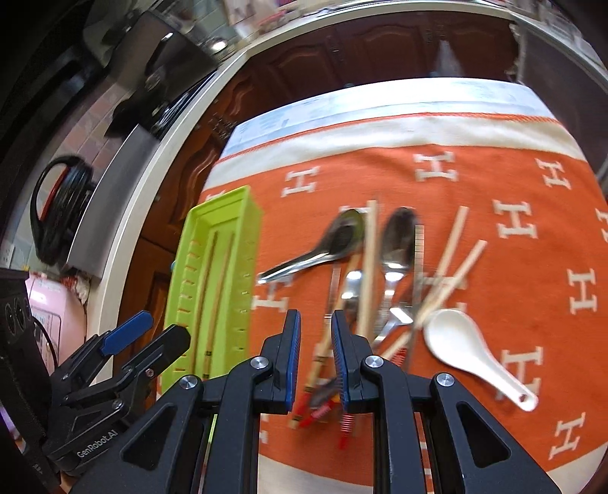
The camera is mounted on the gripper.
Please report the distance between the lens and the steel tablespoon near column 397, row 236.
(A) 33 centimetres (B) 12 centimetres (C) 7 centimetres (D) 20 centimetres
D
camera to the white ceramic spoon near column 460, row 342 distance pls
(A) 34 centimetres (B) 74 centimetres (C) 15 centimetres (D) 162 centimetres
C
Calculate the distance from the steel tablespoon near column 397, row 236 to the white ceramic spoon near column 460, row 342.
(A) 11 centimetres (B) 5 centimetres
A
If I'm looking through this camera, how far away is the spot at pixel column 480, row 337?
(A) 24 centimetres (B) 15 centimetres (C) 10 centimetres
B
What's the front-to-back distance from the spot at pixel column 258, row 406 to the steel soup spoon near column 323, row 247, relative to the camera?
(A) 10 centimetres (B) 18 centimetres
B
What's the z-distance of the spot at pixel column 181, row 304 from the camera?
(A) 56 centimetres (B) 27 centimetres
B
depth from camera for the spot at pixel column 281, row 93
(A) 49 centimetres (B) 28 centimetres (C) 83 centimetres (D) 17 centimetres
C
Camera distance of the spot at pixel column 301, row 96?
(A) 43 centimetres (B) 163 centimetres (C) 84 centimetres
C
